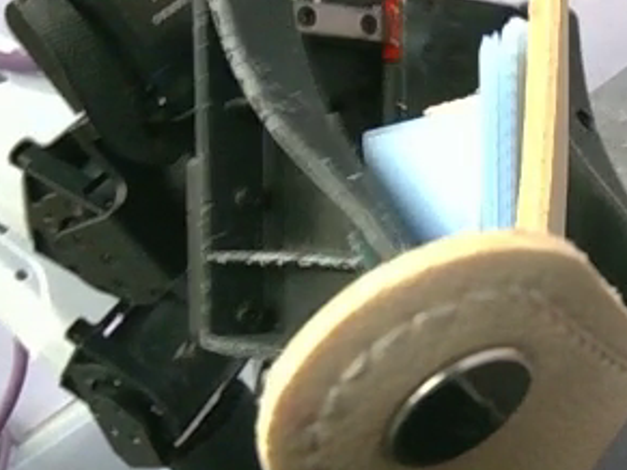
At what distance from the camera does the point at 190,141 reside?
0.363 metres

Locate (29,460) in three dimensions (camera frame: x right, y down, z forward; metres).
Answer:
(-0.226, 0.187, 0.847)

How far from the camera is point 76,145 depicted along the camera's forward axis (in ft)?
1.268

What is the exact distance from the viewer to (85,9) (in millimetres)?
319

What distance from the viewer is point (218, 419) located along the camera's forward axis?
0.530 m

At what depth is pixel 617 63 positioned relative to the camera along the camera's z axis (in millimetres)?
828

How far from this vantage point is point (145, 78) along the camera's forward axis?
0.328 m

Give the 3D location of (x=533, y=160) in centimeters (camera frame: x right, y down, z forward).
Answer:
(2.3, -0.8, 9.5)

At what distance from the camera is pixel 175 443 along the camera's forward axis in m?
0.516

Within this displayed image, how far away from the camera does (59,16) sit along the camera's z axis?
0.323 m

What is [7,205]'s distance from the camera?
418mm
